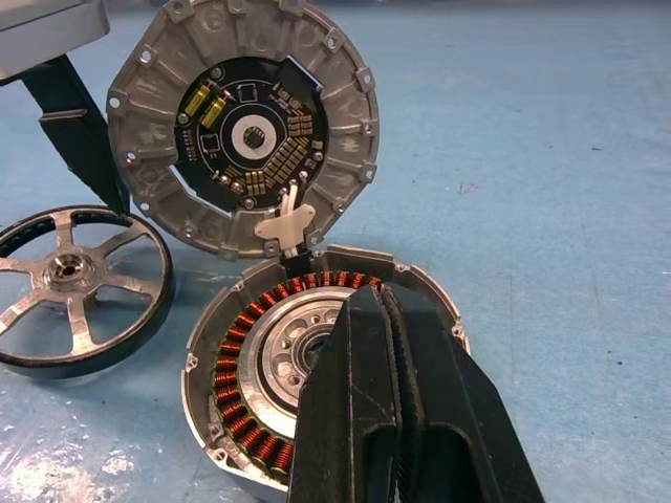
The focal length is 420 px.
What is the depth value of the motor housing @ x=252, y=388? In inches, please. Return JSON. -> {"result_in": 5.6}
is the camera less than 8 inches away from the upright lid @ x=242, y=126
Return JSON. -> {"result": true}
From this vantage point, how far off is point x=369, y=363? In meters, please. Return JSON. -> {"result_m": 0.068}
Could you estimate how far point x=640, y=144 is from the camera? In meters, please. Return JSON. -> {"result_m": 0.255}
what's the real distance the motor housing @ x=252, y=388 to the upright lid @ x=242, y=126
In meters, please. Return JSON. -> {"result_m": 0.093}
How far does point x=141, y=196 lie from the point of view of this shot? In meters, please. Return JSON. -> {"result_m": 0.145}
